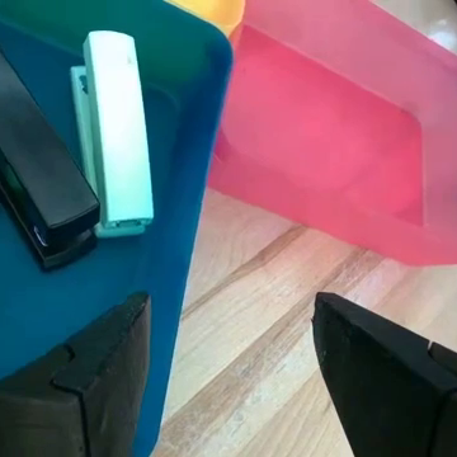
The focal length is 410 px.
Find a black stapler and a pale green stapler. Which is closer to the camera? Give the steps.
Black stapler: at (5, 133), depth ~ 20.1 cm
Pale green stapler: at (117, 133), depth ~ 23.3 cm
Comparison: 20.1 < 23.3
Answer: black stapler
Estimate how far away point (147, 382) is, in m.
0.197
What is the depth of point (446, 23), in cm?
49.7
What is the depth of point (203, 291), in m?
0.280
